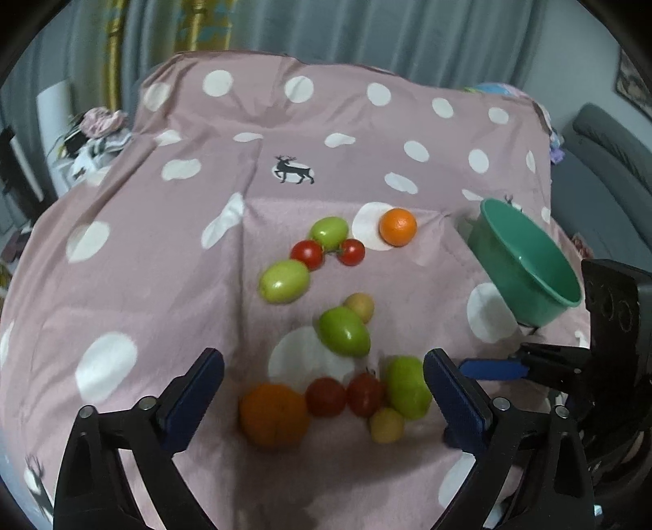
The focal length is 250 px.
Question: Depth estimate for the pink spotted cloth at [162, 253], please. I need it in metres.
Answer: 0.227 m

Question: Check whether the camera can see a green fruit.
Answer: yes

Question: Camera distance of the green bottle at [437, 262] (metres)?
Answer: green bottle not found

